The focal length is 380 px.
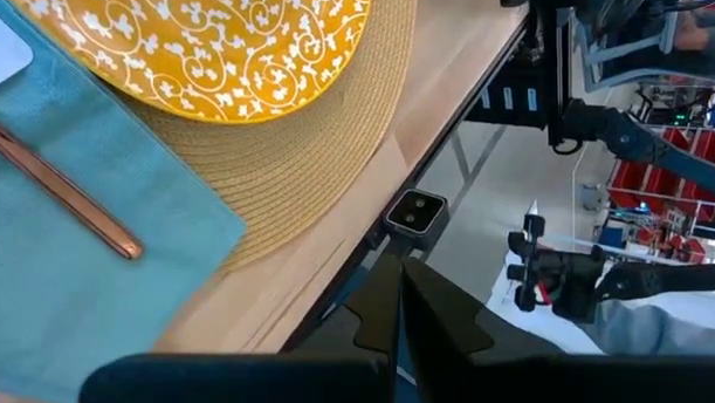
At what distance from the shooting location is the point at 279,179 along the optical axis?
263 mm

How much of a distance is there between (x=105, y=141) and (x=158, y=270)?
2.94 inches

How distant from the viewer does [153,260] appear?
205mm

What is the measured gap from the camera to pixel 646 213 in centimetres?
392.3

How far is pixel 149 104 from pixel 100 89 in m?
0.020

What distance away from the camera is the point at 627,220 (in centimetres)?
410.9

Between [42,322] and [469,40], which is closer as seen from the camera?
[42,322]

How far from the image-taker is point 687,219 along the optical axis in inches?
145.27

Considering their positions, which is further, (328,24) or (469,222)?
(469,222)

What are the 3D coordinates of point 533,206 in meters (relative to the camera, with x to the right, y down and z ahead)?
(1.535, 0.046, 3.282)

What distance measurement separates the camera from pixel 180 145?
21.1cm

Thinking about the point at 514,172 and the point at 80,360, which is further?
the point at 514,172

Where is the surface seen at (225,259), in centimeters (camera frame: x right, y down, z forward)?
(-8.5, 3.7, 24.4)

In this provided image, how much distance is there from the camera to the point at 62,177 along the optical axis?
16.5cm

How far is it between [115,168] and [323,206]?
5.95 inches

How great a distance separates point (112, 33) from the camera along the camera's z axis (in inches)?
6.67

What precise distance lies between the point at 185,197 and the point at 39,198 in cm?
6.3

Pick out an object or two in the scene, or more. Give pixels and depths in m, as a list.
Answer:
- copper-coloured fork (67, 193): 0.168 m
